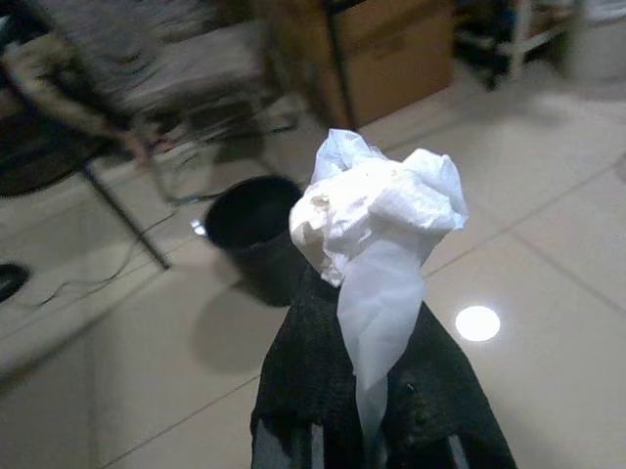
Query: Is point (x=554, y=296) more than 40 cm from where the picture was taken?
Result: yes
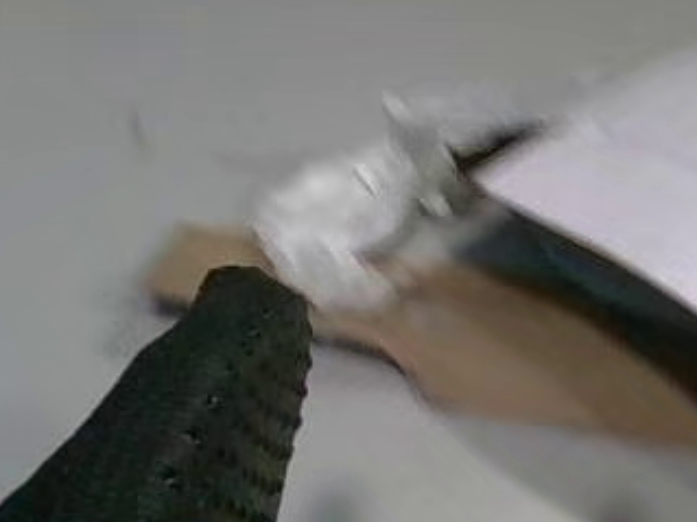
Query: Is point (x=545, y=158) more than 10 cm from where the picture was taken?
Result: yes
